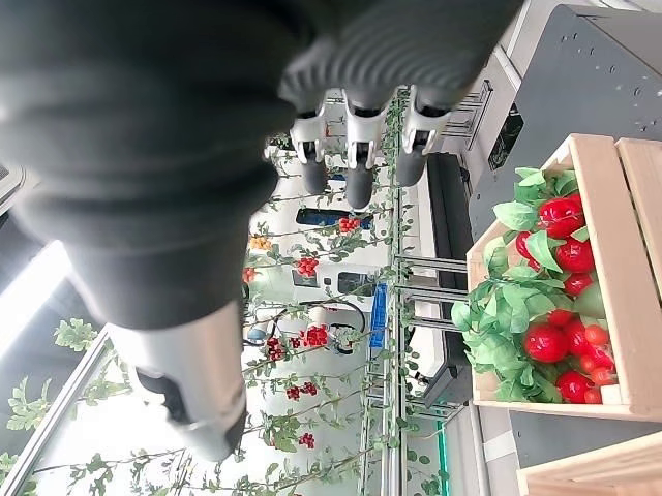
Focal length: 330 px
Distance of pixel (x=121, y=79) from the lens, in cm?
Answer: Roughly 4.1cm.
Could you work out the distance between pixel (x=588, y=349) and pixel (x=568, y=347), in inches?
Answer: Roughly 0.9in.
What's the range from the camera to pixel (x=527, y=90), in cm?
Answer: Roughly 68.2cm.
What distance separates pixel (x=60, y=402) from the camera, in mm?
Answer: Roughly 836mm.
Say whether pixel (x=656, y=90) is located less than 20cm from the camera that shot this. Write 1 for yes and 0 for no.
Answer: 0
